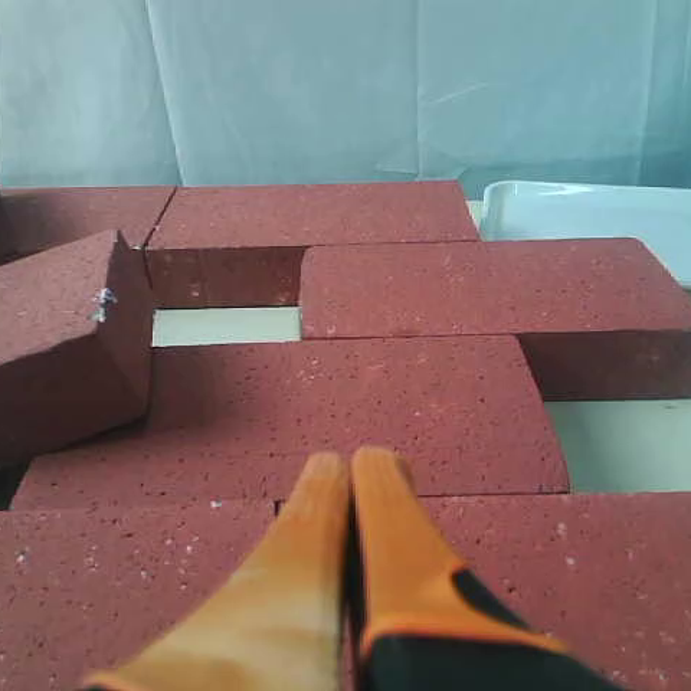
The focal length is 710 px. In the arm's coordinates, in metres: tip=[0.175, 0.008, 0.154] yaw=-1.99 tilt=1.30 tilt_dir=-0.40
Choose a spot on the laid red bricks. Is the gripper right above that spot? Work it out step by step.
Laid red bricks: at (318, 396)
Spot straight below the gripper: below the image
Error right in the image ~ -0.023 m
Error up in the image ~ 0.187 m
Image right, in the arm's axes = (cos(yaw), sin(yaw)) = (cos(-1.99), sin(-1.99)) = (-0.407, -0.913)
Image up, in the arm's axes = (-sin(yaw), cos(yaw)) = (0.913, -0.407)
Move = error right * image right + error up * image up = -0.023 * (-0.407, -0.913) + 0.187 * (0.913, -0.407) = (0.180, -0.055) m
Goal = tip + move = (0.175, 0.008) + (0.180, -0.055) = (0.355, -0.047) m
Length of the move = sqrt(0.180**2 + (-0.055)**2) = 0.188 m
Lined up (within 0.02 m)? 0.188 >= 0.02, so no
